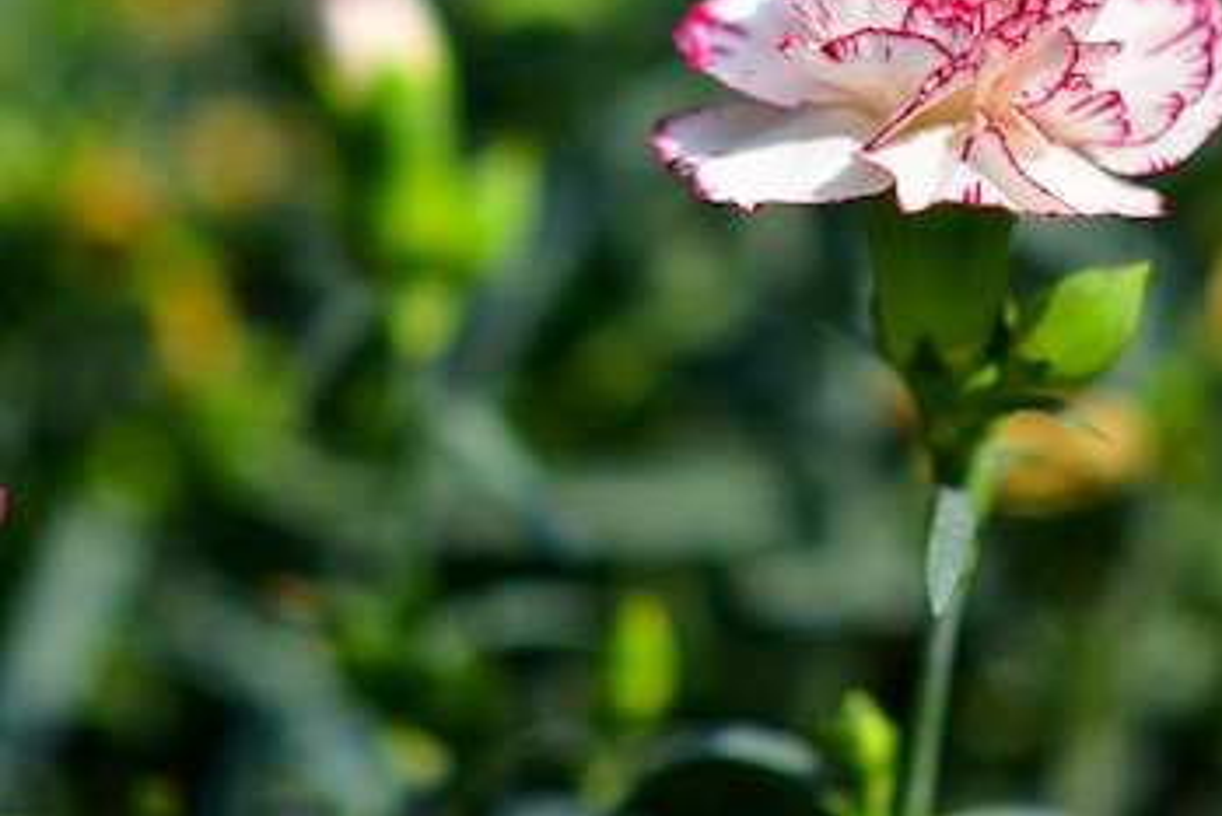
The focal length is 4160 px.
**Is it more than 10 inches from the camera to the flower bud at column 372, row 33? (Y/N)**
Y

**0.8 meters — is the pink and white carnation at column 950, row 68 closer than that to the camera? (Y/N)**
Y

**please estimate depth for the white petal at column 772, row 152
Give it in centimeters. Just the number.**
38.0

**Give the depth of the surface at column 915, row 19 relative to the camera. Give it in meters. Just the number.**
0.376

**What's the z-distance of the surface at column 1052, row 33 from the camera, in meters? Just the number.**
0.377

